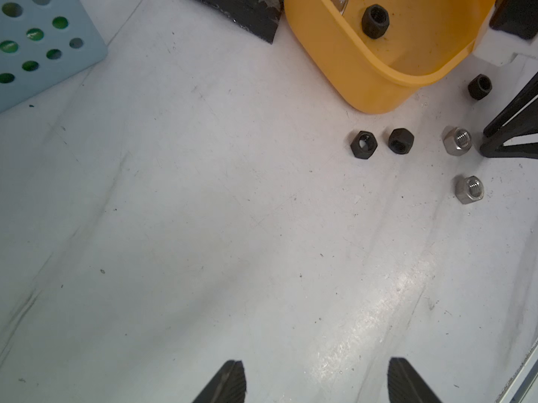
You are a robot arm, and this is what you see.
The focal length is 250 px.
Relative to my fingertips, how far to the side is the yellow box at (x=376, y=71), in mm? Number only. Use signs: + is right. 49
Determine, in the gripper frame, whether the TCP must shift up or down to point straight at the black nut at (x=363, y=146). up
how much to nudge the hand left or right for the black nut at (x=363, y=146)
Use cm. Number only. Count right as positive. 5.3
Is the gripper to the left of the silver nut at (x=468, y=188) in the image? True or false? true
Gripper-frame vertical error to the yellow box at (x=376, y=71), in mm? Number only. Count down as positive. -98
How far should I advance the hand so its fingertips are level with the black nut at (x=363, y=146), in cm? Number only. 17.9
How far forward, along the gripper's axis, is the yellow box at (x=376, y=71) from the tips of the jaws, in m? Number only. 0.141
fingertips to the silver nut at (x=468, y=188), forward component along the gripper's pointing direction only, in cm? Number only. 17.6
